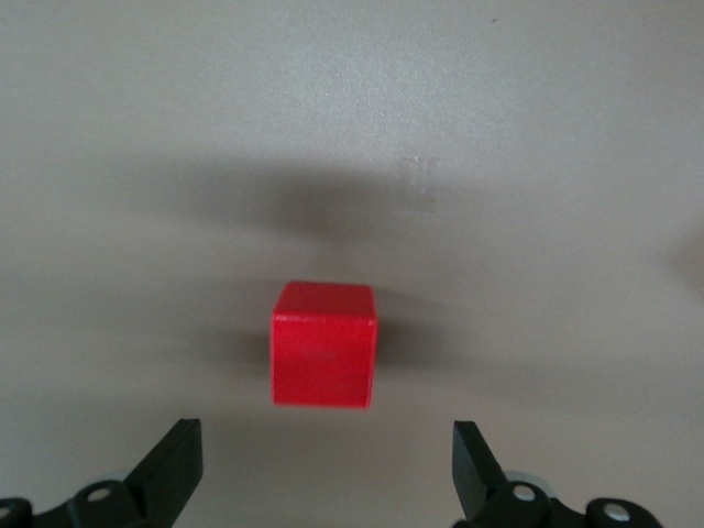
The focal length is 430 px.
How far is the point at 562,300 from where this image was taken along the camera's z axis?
0.25m

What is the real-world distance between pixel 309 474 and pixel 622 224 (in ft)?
0.82

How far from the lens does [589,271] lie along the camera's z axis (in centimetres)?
24.9

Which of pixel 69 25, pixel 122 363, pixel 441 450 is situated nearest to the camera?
pixel 69 25

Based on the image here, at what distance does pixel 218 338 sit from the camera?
257 millimetres

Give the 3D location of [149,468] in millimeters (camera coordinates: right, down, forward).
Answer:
(-57, 55, 116)

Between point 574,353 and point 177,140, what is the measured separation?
26.3cm

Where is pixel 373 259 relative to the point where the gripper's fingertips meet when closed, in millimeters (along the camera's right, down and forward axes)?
(21, -68, 80)

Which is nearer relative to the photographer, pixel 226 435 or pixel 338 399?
pixel 338 399

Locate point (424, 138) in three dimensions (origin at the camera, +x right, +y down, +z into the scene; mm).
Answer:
(36, -69, 225)

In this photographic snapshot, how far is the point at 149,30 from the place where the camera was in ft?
0.68

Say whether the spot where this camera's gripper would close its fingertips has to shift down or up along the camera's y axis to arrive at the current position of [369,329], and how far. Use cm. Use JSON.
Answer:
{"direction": "up", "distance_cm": 3.3}

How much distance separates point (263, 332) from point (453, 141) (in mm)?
154

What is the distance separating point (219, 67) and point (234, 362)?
166 mm

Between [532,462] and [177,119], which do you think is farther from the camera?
[532,462]

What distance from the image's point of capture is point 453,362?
0.870ft

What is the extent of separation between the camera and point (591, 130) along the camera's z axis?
0.23 m

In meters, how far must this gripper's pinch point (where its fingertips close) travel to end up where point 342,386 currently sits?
0.05

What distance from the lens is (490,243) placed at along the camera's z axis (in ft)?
0.80

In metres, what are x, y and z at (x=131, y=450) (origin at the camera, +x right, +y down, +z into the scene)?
(-0.148, 0.120, 0.280)

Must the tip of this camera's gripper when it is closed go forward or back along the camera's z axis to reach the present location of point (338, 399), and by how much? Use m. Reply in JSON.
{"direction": "forward", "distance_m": 0.052}

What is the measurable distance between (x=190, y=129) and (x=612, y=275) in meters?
0.25

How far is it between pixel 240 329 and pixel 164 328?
4.5 centimetres

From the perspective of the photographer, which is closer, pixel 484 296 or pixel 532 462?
pixel 484 296

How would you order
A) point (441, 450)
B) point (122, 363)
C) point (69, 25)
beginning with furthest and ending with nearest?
point (441, 450) → point (122, 363) → point (69, 25)

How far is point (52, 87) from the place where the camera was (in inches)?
8.41

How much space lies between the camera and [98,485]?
10.4 centimetres
